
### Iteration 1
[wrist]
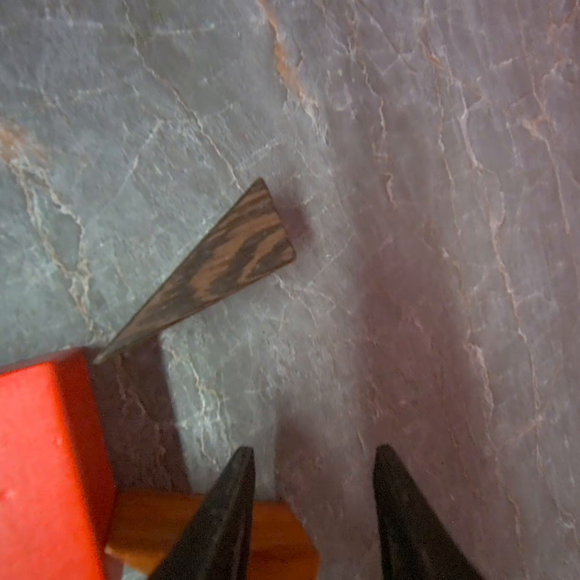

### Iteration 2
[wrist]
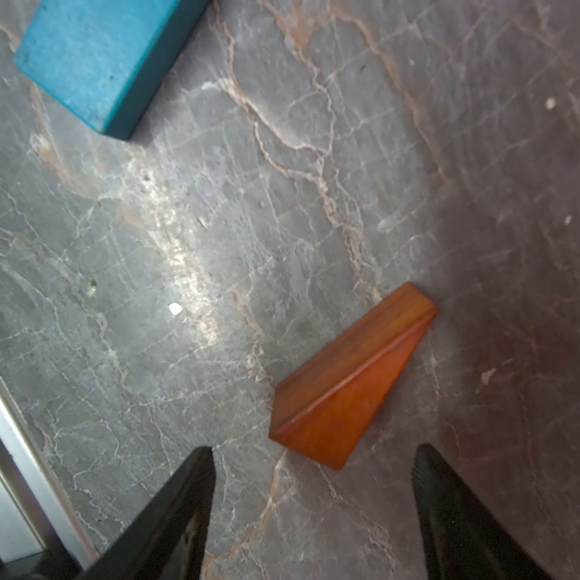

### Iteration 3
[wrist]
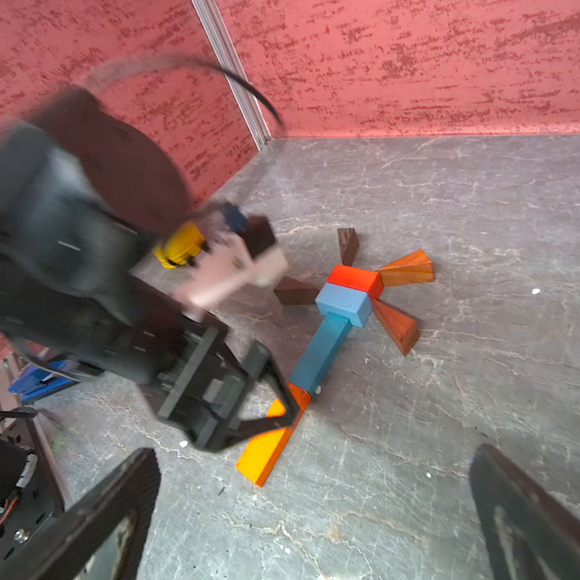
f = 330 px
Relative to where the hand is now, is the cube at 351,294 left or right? right
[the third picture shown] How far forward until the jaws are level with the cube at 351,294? 26.9 centimeters
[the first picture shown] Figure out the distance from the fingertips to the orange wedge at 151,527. 4.6 centimeters
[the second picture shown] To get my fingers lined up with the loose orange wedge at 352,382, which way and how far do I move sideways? right by 1.2 centimeters
